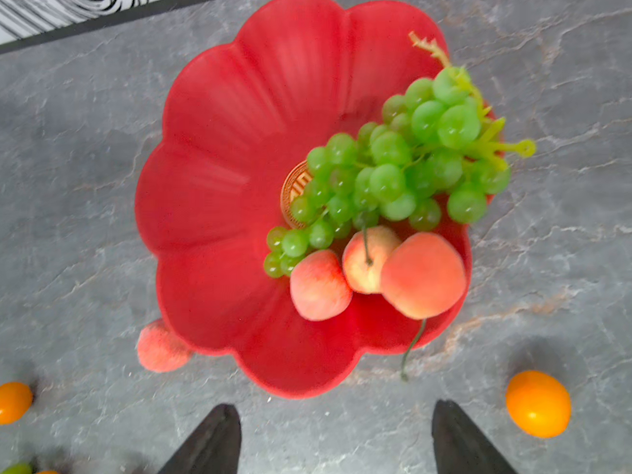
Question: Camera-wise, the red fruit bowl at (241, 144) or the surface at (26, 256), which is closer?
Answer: red fruit bowl at (241, 144)

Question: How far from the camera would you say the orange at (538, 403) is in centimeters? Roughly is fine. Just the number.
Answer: 18

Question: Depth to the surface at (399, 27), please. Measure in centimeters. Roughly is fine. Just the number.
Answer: 21

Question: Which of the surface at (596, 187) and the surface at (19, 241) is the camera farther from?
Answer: surface at (19, 241)

